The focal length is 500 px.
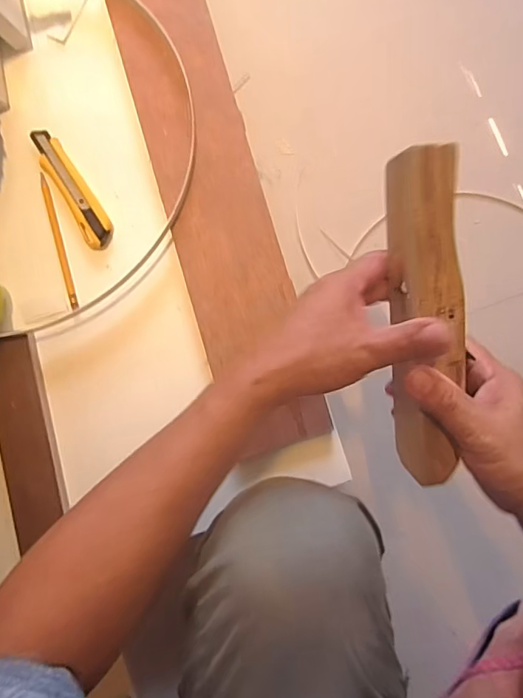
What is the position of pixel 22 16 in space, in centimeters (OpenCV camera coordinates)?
(-26.9, -37.5, 57.1)

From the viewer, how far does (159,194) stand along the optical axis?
56.5 centimetres

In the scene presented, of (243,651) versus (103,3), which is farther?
(103,3)

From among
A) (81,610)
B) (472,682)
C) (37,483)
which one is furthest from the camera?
(472,682)

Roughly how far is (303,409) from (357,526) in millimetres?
210

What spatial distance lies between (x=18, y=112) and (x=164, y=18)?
195 millimetres

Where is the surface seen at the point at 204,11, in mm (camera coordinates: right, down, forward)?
(-66, -388, 576)

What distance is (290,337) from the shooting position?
0.334m

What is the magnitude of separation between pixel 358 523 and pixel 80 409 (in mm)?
341

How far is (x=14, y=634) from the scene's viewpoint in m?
0.279

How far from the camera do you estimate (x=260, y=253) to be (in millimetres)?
558

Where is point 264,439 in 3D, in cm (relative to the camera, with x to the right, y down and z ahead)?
(0.4, 9.8, 54.5)

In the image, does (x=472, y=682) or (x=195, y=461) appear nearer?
(x=195, y=461)

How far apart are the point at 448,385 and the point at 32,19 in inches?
24.28

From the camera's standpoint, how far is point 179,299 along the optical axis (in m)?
0.567

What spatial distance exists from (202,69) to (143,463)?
17.51 inches

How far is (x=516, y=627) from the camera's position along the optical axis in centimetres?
64.5

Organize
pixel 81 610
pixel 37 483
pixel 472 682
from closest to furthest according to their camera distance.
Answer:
pixel 81 610, pixel 37 483, pixel 472 682

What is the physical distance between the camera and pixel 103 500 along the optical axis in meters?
0.314

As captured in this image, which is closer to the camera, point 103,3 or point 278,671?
point 278,671

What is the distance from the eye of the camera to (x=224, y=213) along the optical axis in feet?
1.831

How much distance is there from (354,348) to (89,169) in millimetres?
408

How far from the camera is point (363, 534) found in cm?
34.1
